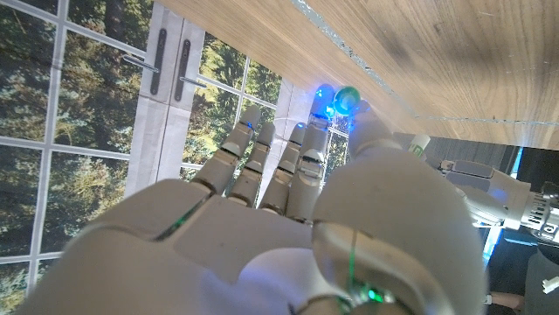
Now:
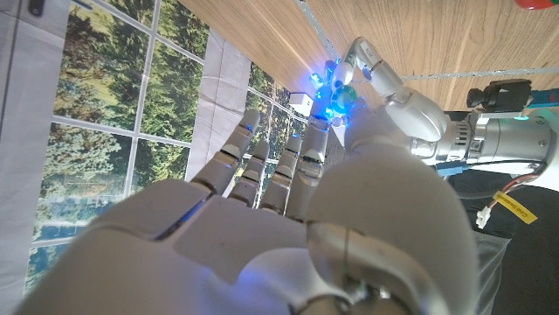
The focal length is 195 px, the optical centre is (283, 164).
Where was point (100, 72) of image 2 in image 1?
[208, 129]
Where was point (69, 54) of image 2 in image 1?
[192, 121]
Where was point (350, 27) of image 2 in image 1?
[417, 84]
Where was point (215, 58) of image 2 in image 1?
[285, 101]
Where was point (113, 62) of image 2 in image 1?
[216, 121]
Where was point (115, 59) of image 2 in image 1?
[217, 118]
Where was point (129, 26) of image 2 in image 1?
[227, 92]
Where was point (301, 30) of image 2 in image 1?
[365, 83]
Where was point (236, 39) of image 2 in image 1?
[303, 84]
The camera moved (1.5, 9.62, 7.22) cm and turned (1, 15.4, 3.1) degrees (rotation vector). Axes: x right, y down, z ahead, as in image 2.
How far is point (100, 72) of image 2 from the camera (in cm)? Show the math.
In image 1: (208, 129)
Lens distortion: small, but non-square pixels can throw off triangulation
Depth by eye ≈ 36.1 cm
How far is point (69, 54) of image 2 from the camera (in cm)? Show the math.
In image 1: (192, 121)
Lens distortion: small, but non-square pixels can throw off triangulation
Depth by eye ≈ 32.8 cm
